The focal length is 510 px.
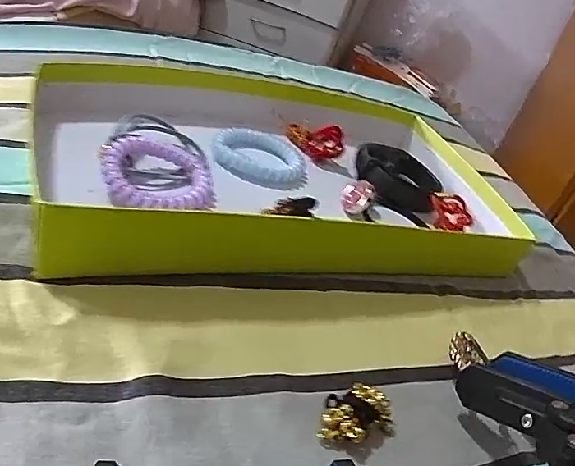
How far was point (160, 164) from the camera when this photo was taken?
0.259 meters

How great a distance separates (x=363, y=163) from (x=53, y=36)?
274mm

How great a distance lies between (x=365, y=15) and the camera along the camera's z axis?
1.590 metres

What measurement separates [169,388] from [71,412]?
35 mm

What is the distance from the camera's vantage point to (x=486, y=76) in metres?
1.635

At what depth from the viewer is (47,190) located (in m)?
0.214

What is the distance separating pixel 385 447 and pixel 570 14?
1807 mm

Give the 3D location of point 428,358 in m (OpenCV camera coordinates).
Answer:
(0.065, 0.055, 0.219)

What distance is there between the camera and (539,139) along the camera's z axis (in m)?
1.286

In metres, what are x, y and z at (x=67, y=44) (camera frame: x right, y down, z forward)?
(-0.171, -0.163, 0.368)

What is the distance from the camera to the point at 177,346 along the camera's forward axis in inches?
6.80

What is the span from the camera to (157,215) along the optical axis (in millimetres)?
175

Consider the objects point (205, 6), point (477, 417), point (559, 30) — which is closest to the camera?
point (477, 417)

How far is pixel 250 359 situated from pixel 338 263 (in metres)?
0.072

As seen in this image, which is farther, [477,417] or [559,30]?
[559,30]

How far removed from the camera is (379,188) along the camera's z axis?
31.1cm

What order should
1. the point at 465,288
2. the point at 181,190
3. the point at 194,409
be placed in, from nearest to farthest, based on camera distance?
1. the point at 194,409
2. the point at 181,190
3. the point at 465,288

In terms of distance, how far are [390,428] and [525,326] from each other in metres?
0.143

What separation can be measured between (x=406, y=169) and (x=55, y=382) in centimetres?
28.2

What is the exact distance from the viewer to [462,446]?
0.184 meters

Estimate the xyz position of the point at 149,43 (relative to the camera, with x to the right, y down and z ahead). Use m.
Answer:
(-0.115, -0.173, 0.415)

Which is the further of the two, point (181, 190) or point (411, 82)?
point (411, 82)

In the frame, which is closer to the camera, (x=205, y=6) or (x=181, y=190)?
(x=181, y=190)
